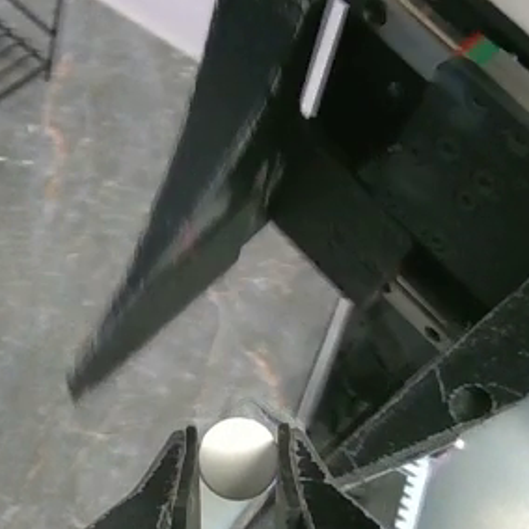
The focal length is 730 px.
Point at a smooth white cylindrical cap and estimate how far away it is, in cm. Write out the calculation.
Location: (241, 444)
Edge pixels: (200, 459), (276, 459)
Apparent span = 276 − 200 = 76 px
True span ≈ 1.3 cm
Depth = focal length × true span ÷ apparent span = 730 × 1.3 ÷ 76 = 12.5 cm
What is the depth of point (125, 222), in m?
0.64
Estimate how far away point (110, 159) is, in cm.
65.9
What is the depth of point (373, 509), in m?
0.61
